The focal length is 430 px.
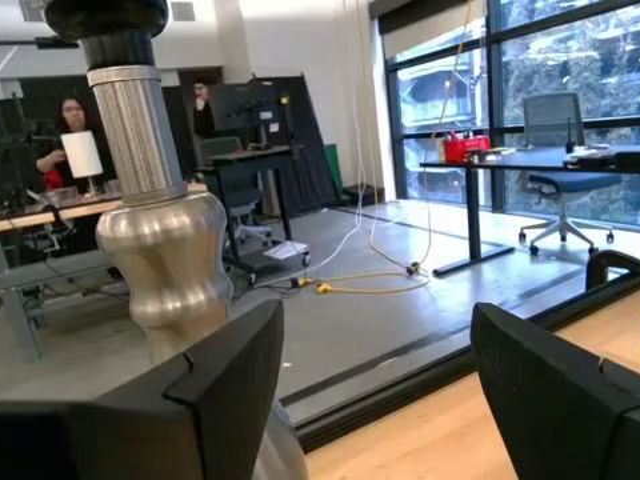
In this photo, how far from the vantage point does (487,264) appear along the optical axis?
3013 millimetres

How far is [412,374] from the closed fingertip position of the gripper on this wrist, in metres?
0.342

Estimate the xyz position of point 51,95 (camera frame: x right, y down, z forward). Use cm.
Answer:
(-230.7, -124.4, 377.5)

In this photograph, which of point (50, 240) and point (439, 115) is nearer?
point (50, 240)

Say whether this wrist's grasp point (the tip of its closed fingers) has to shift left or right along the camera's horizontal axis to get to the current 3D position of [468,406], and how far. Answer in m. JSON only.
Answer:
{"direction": "right", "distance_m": 0.123}

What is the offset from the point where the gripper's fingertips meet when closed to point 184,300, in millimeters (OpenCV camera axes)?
(-56, -1, 26)

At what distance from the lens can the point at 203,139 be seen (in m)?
3.267

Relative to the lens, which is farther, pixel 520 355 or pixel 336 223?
pixel 336 223

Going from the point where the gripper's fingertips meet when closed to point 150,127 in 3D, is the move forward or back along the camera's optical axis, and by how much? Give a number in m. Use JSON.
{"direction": "forward", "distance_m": 0.018}

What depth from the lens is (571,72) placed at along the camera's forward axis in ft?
10.957

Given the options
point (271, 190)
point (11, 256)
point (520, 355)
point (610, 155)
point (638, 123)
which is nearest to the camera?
point (520, 355)

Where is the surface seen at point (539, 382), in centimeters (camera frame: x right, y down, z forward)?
(3.9, 2.5, 7.4)

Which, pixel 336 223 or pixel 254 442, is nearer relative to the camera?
pixel 254 442

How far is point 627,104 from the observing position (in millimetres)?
3031

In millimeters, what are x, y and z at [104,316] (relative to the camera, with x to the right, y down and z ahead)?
(-1522, 542, 3091)

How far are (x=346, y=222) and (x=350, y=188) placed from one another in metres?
0.886

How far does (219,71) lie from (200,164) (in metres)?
2.570

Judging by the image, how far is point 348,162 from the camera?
5.394 metres

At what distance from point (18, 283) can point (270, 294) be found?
58.14 inches

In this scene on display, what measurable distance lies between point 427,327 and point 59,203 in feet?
7.158

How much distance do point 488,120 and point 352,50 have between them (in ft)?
6.439

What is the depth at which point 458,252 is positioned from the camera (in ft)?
10.818

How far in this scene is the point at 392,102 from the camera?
16.800 feet

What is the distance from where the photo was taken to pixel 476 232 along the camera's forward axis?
3.025 meters

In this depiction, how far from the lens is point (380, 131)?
201.21 inches

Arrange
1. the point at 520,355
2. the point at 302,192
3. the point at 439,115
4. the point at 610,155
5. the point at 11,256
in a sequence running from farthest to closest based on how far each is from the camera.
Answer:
the point at 302,192, the point at 439,115, the point at 11,256, the point at 610,155, the point at 520,355

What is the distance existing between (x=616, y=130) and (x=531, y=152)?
1.253 metres
